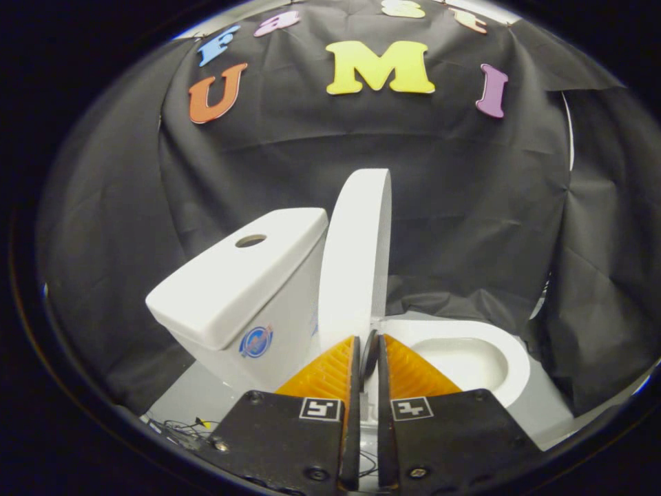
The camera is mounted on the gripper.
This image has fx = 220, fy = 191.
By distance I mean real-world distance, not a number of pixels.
Let me check the distance from the point at <427, 390> to the point at <503, 289>. 119.1 centimetres
Tell me how far it is between the point at <218, 248> and the point at <498, 295>. 123.3 centimetres
how far between the point at <424, 251> and the point at <350, 293> 95.1 centimetres
delta depth the point at <218, 248> vs the point at <427, 390>? 22.7 centimetres
